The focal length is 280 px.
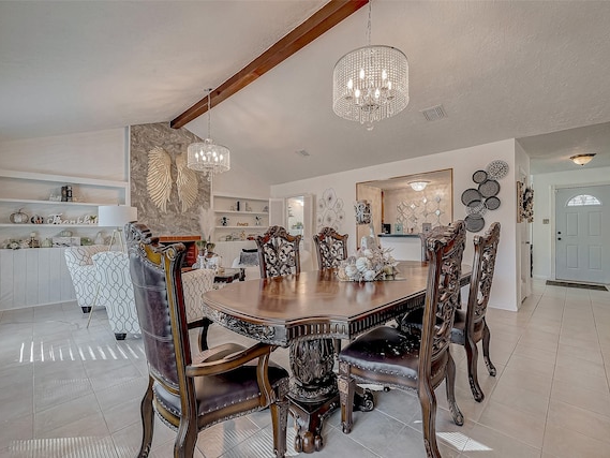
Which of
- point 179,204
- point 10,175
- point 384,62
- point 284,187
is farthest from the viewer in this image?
point 284,187

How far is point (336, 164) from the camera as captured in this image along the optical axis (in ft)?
19.9

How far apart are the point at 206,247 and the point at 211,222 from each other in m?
2.23

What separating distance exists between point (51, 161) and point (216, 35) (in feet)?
13.0

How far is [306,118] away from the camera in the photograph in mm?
4739

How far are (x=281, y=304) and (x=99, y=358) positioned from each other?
2.32 meters

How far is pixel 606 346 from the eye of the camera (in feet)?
8.56

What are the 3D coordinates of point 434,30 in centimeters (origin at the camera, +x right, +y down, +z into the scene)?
(130, -198, 275)

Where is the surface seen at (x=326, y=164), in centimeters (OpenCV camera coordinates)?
(49, -141, 615)

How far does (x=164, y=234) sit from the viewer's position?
6.20 metres

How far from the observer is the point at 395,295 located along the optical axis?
1.55m

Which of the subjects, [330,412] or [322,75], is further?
[322,75]

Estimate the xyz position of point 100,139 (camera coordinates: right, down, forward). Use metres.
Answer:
(-3.75, -1.64, 5.42)

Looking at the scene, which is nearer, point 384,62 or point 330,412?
point 330,412

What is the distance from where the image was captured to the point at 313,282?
6.60 ft

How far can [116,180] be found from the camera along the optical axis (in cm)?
557

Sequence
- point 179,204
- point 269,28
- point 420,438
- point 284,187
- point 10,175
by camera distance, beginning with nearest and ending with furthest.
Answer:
1. point 420,438
2. point 269,28
3. point 10,175
4. point 179,204
5. point 284,187

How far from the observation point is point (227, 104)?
5.08 meters

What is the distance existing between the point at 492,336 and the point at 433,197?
438 centimetres

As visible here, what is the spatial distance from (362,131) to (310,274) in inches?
124

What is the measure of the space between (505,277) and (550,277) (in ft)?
10.8

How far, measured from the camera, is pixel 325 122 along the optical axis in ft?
15.5

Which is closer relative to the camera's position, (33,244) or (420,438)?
(420,438)
